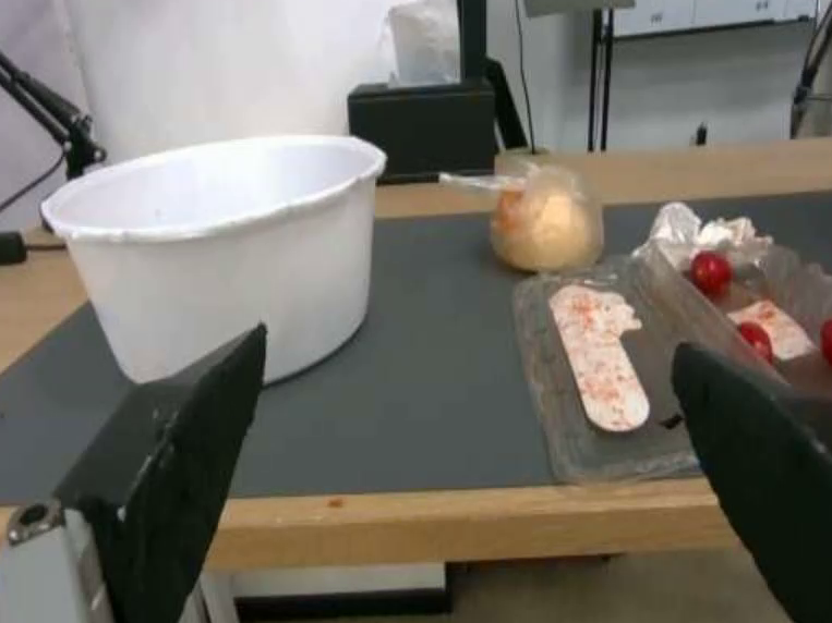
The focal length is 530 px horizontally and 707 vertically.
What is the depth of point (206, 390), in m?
0.10
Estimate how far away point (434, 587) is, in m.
1.21
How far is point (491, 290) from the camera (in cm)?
44.1
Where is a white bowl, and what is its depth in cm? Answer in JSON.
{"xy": [200, 244], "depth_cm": 28.0}
